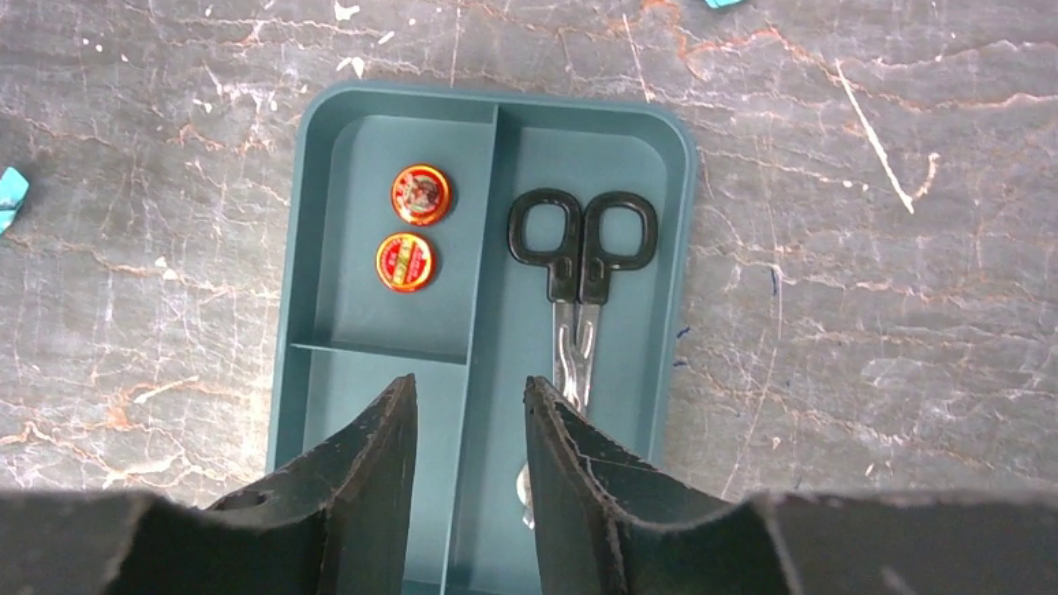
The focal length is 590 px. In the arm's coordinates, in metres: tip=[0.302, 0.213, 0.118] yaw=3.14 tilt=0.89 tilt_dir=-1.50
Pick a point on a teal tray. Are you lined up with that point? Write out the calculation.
Teal tray: pixel (460, 332)
Going straight down, the gripper lands at: (495, 358)
Gap right in the image ≈ -0.015 m
Gap up in the image ≈ 0.012 m
Image right, in the arm's axes = (cos(yaw), sin(yaw)) = (cos(3.14), sin(3.14)) = (-1.000, 0.002)
Image up, in the arm's axes = (-sin(yaw), cos(yaw)) = (-0.002, -1.000)
Move = gap right × image right + gap up × image up = -0.015 × (-1.000, 0.002) + 0.012 × (-0.002, -1.000) = (0.015, -0.012) m
Target = tip + move = (0.302, 0.213) + (0.015, -0.012) = (0.317, 0.201) m
Distance to move = √(0.015² + (-0.012)²) = 0.019 m
Lined up (within 0.02 m)? 0.019 < 0.02, so yes
